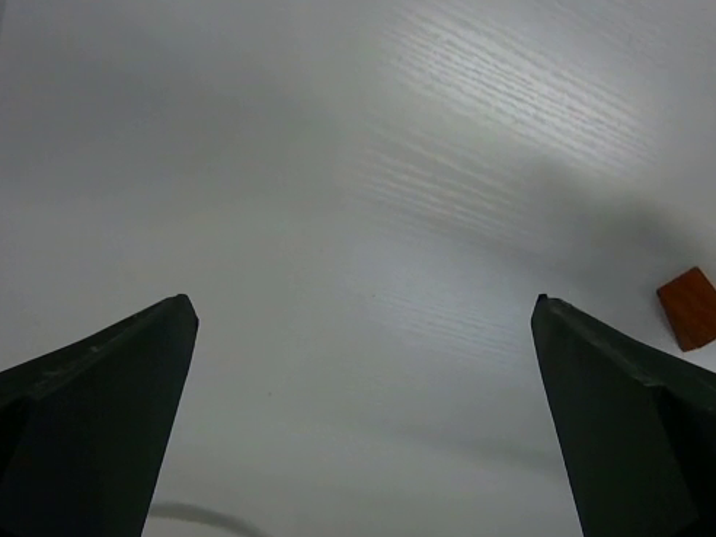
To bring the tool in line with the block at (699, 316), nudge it right.
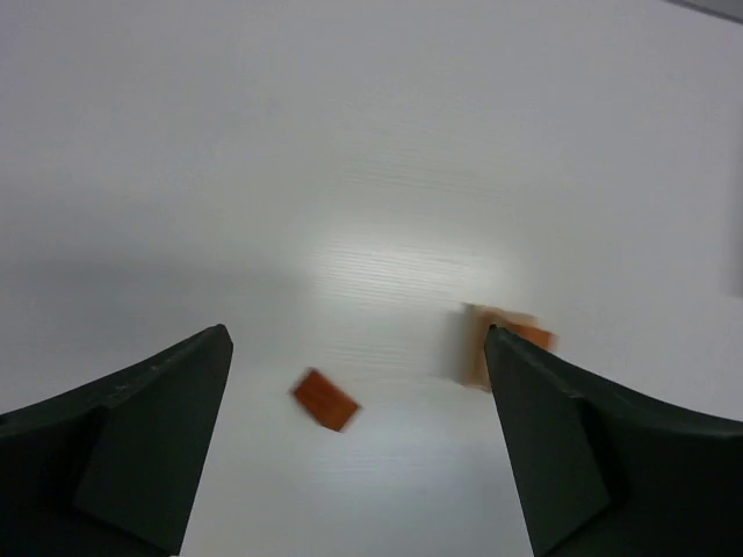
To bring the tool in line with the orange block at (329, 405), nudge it left.
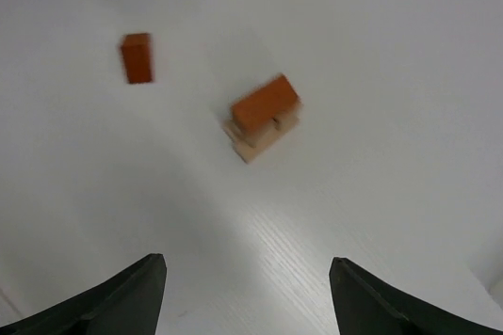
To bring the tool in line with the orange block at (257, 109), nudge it right.
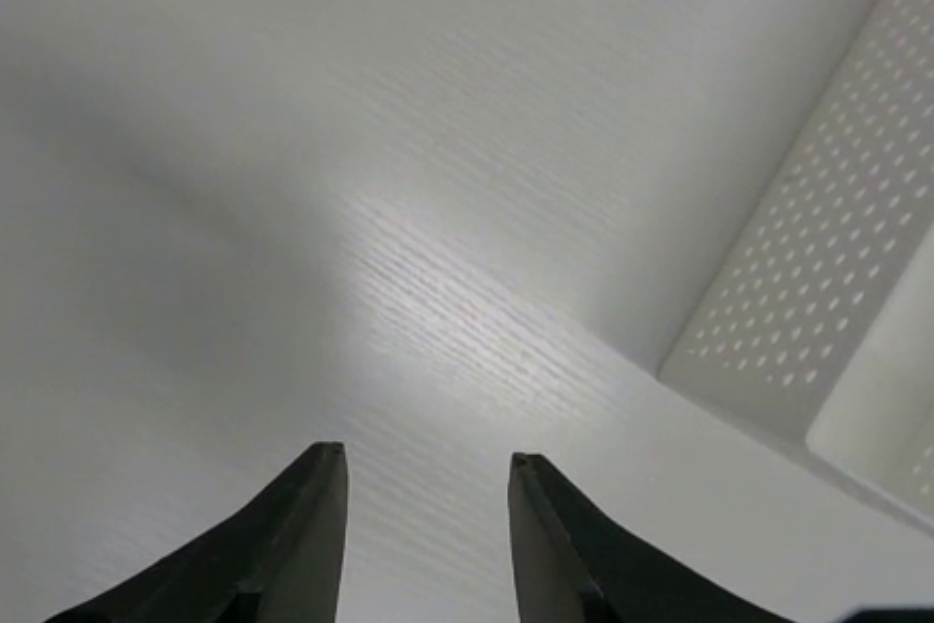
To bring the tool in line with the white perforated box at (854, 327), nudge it right.
